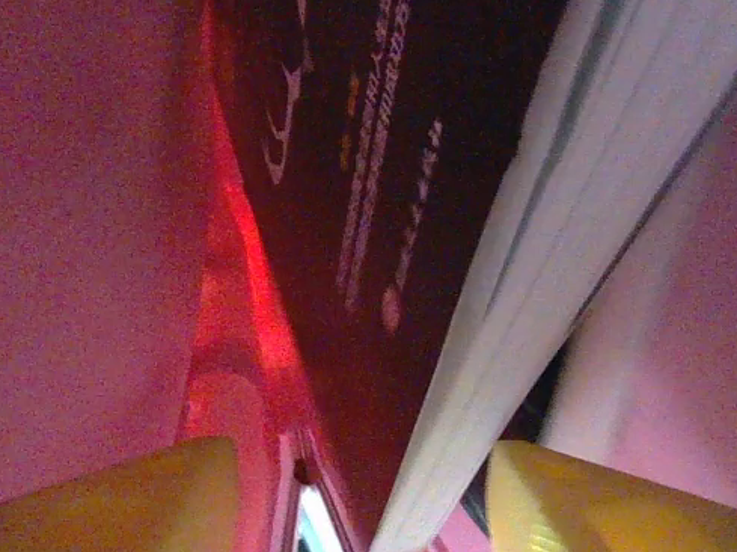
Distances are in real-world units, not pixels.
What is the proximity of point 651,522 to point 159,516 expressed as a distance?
5.7 centimetres

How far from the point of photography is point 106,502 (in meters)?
0.072

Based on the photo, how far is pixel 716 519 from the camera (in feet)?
0.223

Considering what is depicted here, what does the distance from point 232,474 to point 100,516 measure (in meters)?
0.024

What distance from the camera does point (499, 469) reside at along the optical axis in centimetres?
8.9

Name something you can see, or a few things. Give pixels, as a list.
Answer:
- book [374, 116]

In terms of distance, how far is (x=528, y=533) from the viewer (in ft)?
0.250

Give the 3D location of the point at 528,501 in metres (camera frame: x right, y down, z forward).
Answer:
(0.020, 0.028, 0.076)

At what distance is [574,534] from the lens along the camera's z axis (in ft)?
0.214

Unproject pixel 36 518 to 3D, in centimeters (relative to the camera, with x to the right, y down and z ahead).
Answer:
(-3.7, 2.7, 6.6)

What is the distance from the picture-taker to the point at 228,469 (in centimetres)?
8.8

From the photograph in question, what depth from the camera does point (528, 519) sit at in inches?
2.99

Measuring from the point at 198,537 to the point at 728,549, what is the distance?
0.060 metres

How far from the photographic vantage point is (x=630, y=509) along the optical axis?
0.238 ft
